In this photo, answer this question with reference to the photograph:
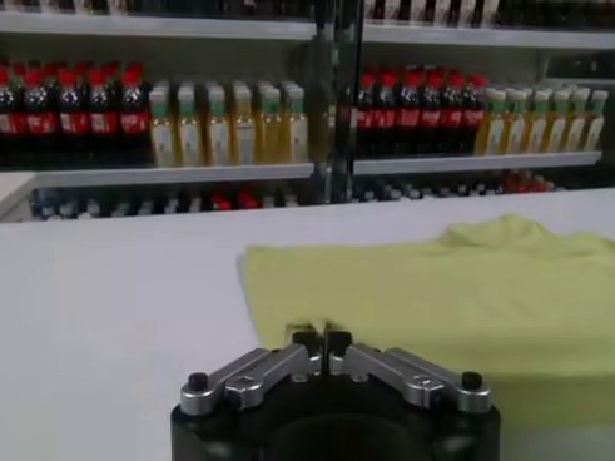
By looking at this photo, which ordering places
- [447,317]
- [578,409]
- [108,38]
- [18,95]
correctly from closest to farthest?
[578,409], [447,317], [18,95], [108,38]

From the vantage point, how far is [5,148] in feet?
3.221

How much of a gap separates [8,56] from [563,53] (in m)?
1.835

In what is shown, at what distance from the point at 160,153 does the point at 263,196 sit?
0.364m

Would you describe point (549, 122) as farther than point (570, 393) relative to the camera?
Yes

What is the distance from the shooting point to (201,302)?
41.9 centimetres

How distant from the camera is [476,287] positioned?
0.464 m

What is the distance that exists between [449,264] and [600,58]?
131.8 cm

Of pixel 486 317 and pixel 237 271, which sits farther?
pixel 237 271

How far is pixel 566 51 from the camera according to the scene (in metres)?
1.497

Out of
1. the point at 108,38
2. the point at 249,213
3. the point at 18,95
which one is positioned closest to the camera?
the point at 249,213

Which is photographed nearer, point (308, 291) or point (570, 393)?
point (570, 393)

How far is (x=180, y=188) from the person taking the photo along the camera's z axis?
1.299 m

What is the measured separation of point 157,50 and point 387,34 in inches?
27.01

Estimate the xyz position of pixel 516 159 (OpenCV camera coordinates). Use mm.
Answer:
(651, -220, 1303)

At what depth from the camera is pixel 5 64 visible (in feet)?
3.697

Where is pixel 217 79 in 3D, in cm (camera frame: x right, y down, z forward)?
(-28.2, -47.0, 128.4)

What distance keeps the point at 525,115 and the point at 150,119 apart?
1104mm

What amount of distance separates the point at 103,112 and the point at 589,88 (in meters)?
1.525

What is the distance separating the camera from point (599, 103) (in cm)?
133.2

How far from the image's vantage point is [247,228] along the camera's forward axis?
58.2cm

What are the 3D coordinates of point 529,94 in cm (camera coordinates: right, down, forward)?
(68.7, -42.1, 129.9)

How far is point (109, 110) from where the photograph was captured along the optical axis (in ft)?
3.296
